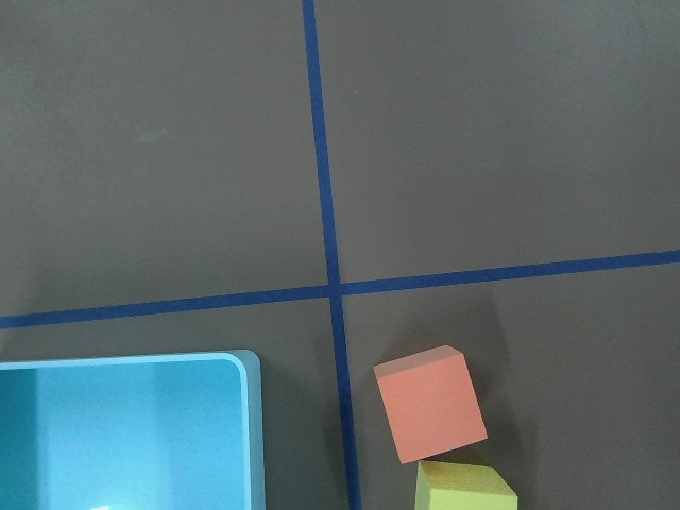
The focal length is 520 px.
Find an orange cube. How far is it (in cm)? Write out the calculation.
Pixel: (426, 387)
Edge pixels: (387, 415), (473, 390)
Size in the image = √((473 − 387)² + (415 − 390)²) = 90 px
Actual size ≈ 6.0 cm
Distance = focal length × actual size / size in the image = 520 × 6.0 / 90 = 34.7 cm
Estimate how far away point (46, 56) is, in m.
0.436
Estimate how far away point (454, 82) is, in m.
0.433
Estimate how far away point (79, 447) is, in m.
0.405
